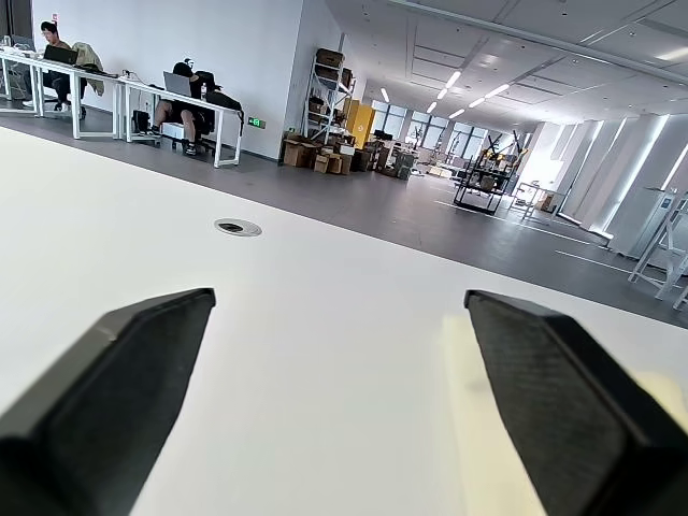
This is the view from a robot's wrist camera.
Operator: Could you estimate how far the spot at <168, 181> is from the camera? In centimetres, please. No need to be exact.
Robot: 53 centimetres
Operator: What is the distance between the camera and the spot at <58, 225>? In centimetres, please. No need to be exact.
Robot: 31 centimetres
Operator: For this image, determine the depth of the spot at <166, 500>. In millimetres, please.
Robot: 126 millimetres
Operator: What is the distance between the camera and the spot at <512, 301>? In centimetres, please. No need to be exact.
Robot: 9 centimetres
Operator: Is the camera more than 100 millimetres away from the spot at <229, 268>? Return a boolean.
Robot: True
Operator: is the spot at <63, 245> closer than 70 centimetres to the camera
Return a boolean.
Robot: True
